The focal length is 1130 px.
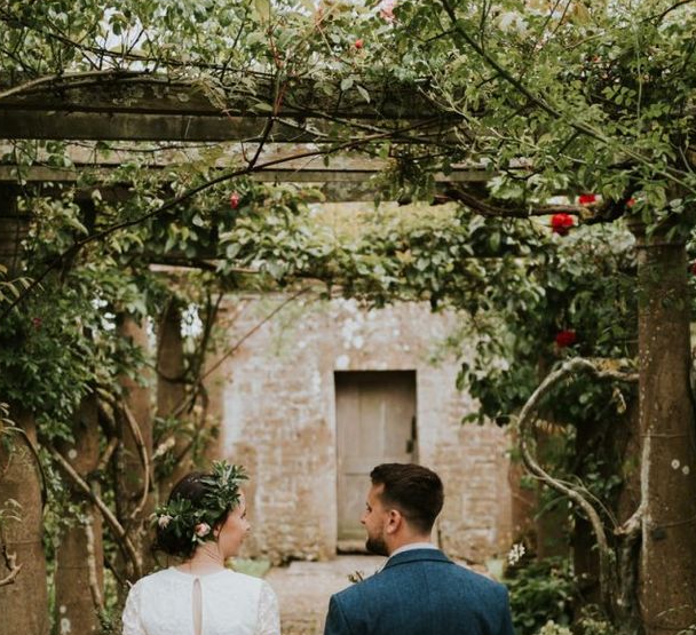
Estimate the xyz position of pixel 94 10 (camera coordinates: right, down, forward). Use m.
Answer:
(-0.87, -1.06, 3.86)

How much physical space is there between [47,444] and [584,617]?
12.6 feet

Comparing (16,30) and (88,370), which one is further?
(88,370)

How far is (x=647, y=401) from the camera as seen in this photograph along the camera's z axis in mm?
5181

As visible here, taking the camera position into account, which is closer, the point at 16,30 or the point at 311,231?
the point at 16,30

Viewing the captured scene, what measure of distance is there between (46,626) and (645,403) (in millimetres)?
3256

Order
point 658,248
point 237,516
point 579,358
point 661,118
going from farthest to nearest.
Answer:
point 579,358 > point 658,248 > point 661,118 > point 237,516

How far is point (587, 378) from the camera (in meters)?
7.36

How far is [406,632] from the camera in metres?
2.69

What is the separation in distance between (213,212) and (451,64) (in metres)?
2.46

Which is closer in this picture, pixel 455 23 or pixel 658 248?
pixel 455 23

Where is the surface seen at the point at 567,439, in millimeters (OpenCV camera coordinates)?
(1628, 909, 8408)

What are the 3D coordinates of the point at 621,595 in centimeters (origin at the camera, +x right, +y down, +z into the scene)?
(139, 142, 580)

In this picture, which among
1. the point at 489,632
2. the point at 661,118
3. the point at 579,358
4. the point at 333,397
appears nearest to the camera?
the point at 489,632

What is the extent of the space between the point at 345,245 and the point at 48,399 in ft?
7.40

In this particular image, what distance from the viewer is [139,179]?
4.92 metres

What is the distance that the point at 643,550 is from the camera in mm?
5157

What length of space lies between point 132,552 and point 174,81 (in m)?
4.27

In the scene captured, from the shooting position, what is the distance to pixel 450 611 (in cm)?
273

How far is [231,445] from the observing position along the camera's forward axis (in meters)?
13.4

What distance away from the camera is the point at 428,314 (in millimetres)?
13198

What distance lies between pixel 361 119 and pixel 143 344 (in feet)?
14.7

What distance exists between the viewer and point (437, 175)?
19.6 ft
